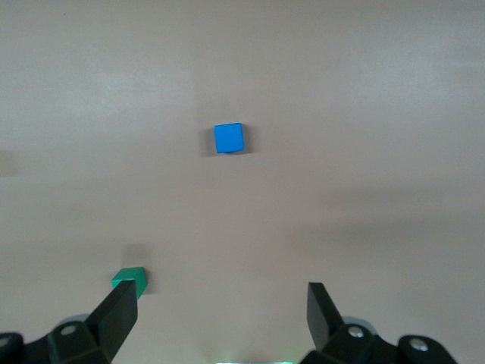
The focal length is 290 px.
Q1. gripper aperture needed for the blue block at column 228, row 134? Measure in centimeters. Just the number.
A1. 4.9

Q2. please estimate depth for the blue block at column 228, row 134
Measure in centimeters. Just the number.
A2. 52.1

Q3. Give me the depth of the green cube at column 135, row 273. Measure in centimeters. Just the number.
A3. 61.3

